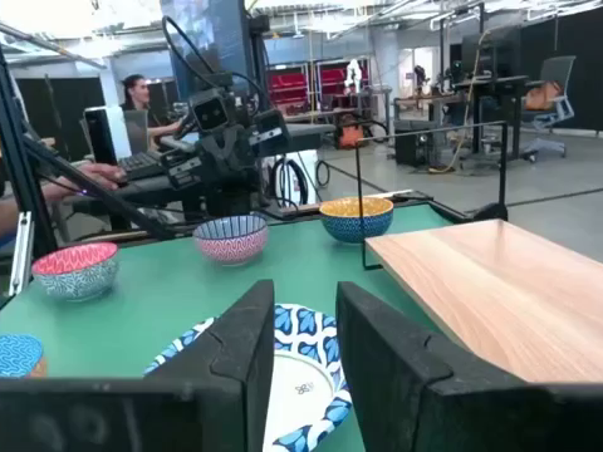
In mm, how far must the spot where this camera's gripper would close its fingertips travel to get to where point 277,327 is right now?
302

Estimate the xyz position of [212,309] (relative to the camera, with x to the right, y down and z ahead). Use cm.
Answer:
(-11.1, 10.4, 50.1)

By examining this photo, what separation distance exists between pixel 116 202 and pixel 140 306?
0.862 feet

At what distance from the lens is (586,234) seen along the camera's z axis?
2.764 m

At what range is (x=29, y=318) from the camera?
510mm

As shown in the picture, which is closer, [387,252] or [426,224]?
[387,252]

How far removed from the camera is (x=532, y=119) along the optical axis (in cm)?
497.2

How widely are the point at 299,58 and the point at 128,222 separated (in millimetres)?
4416

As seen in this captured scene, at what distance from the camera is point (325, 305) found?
19.54 inches

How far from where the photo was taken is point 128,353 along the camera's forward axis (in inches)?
16.64

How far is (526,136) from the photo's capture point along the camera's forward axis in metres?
5.344

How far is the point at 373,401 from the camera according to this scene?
78 millimetres

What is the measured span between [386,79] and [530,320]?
193.51 inches

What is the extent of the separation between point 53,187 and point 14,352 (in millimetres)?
480

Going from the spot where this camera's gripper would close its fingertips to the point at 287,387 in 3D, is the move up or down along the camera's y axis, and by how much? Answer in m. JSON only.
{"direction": "down", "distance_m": 0.119}

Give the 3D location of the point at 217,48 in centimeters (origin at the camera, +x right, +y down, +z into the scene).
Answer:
(-24.3, -51.4, 116.0)

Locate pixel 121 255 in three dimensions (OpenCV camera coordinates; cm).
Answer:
(-32.9, 5.4, 71.5)

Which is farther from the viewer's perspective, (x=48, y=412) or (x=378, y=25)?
(x=378, y=25)

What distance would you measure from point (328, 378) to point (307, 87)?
4681mm

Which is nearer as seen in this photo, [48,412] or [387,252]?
[48,412]

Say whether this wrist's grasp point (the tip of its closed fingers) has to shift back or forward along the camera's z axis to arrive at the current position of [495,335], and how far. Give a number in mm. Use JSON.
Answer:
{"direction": "forward", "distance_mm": 230}

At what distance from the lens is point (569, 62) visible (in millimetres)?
4662

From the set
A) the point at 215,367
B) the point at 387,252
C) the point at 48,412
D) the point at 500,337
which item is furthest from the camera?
the point at 387,252

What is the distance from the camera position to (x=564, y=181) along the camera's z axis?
3798 mm

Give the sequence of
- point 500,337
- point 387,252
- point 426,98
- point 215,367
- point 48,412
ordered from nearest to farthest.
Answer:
1. point 48,412
2. point 215,367
3. point 500,337
4. point 387,252
5. point 426,98

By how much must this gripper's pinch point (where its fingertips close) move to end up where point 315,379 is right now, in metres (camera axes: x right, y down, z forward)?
(0.010, 0.115, 0.245)
